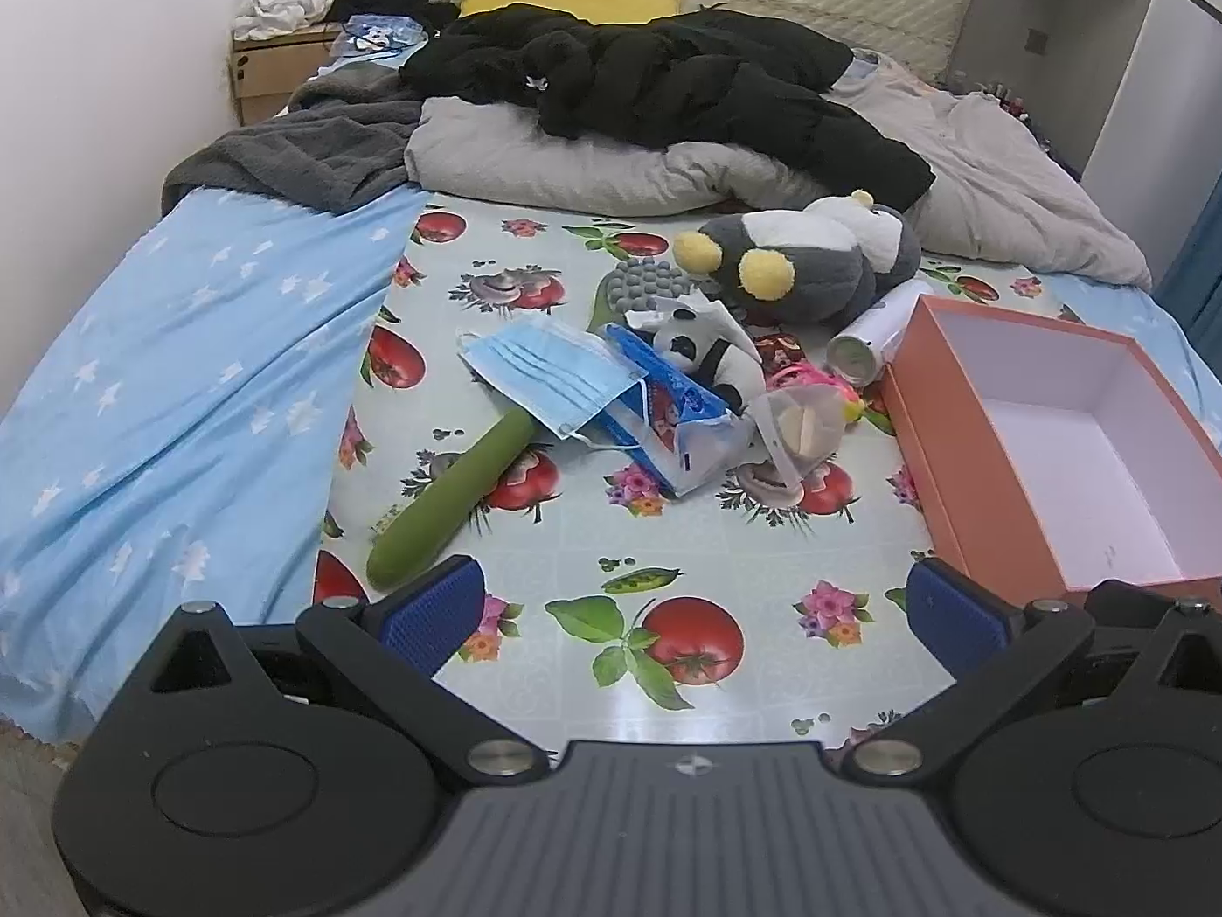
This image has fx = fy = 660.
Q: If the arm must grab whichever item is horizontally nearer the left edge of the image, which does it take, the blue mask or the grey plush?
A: the blue mask
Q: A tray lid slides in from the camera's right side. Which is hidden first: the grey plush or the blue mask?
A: the grey plush
